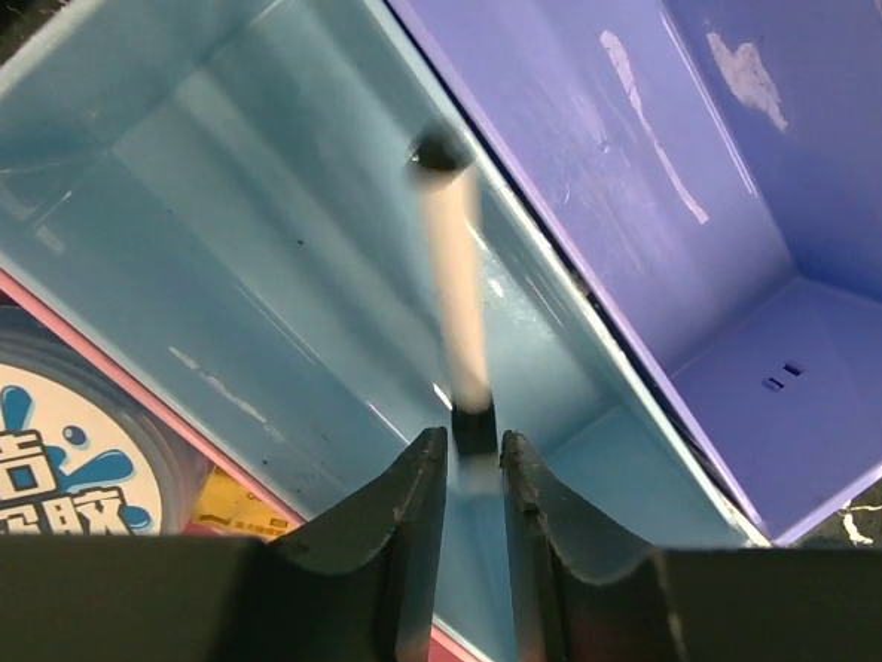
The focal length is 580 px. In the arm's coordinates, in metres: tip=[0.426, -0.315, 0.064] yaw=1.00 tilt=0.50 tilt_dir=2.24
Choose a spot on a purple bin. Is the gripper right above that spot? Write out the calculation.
Purple bin: at (732, 162)
Going straight down, the gripper lands at: (470, 436)
Gap right in the picture ≈ 0.087 m
Gap up in the picture ≈ 0.064 m
Picture right, in the arm's axes = (cos(yaw), sin(yaw)) = (cos(1.00), sin(1.00)) = (0.540, 0.841)
Picture up, in the arm's axes = (-sin(yaw), cos(yaw)) = (-0.841, 0.540)
Move = gap right × picture right + gap up × picture up = 0.087 × (0.540, 0.841) + 0.064 × (-0.841, 0.540) = (-0.007, 0.108) m
Goal = tip + move = (0.426, -0.315) + (-0.007, 0.108) = (0.419, -0.207) m
Distance to move = √((-0.007)² + 0.108²) = 0.108 m
Lined up (within 0.02 m)? 0.108 ≥ 0.02, so no
